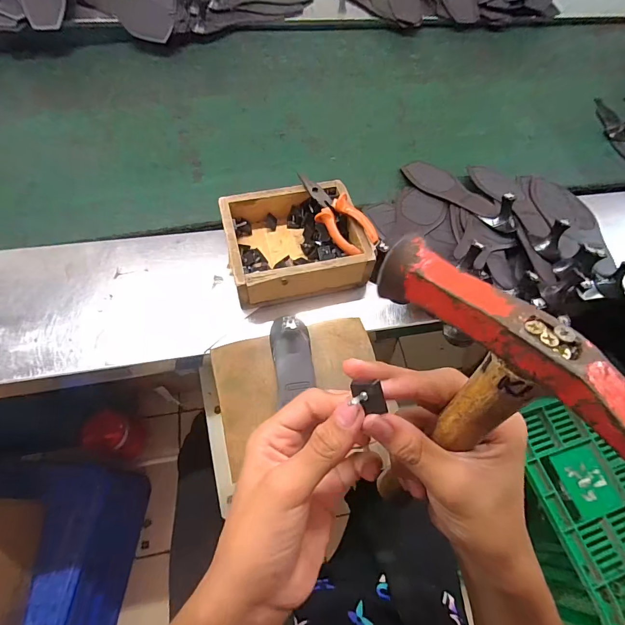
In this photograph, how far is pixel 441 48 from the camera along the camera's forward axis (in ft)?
2.841

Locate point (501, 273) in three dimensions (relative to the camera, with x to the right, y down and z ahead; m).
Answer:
(0.256, -0.052, 0.498)

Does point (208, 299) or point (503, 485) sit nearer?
point (503, 485)

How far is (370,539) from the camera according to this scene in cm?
51.6

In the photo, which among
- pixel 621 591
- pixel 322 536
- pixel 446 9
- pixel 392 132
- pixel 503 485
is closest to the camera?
pixel 503 485

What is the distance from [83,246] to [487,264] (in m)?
0.552

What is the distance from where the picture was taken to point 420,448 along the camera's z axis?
0.655 ft

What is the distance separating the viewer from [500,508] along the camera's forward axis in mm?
205

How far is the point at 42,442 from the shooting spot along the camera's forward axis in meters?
0.906

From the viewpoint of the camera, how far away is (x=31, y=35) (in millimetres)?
744

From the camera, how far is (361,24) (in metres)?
0.865

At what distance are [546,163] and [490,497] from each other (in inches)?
27.65

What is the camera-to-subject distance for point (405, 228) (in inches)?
22.01

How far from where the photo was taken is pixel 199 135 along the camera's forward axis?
0.654 metres

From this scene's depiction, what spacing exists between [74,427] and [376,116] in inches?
41.21

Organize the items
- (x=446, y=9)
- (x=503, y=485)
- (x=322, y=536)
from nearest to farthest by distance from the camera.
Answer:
(x=503, y=485) → (x=322, y=536) → (x=446, y=9)

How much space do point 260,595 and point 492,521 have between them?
5.16 inches

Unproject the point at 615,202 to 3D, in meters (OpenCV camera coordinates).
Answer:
(0.526, -0.190, 0.639)

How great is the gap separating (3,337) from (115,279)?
0.470 ft

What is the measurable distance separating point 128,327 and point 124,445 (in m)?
0.707

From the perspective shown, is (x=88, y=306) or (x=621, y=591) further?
(x=621, y=591)

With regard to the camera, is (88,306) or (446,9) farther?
(446,9)

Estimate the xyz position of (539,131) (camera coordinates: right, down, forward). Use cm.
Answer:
(45.1, -36.0, 73.3)
